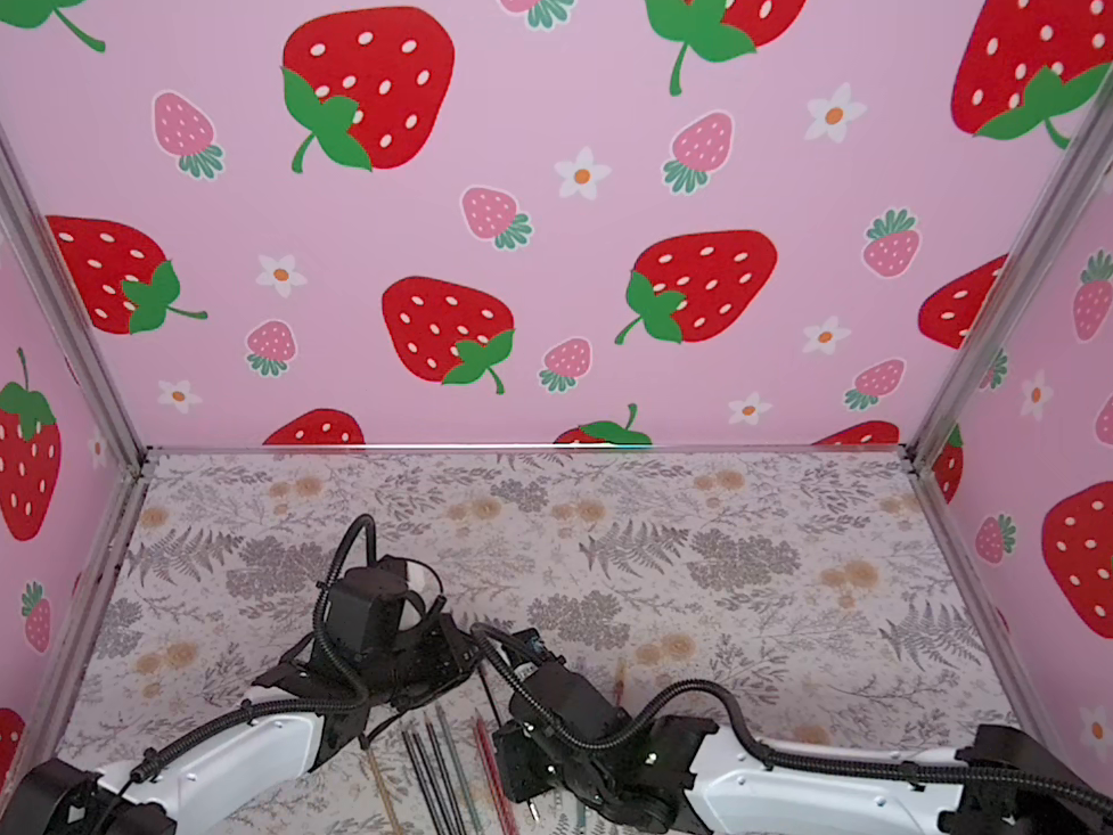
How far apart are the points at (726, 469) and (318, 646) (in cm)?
74.1
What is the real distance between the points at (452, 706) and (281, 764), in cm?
39.8
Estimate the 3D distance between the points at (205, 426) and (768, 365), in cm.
82.2
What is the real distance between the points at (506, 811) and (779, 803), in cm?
40.9
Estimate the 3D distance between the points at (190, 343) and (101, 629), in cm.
39.3
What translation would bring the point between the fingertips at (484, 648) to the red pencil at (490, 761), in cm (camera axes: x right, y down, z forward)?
0.6, 13.3, 4.7
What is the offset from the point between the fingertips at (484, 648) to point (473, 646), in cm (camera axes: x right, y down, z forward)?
-1.2, -0.3, -0.5
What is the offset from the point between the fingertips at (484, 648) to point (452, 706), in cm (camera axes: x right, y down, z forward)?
-3.8, 8.2, 9.7
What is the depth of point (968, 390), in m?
1.158
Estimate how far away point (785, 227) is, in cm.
100.9
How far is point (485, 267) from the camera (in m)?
1.049
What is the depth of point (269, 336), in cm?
113.0
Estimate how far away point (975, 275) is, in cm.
105.1
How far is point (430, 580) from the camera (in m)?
1.093
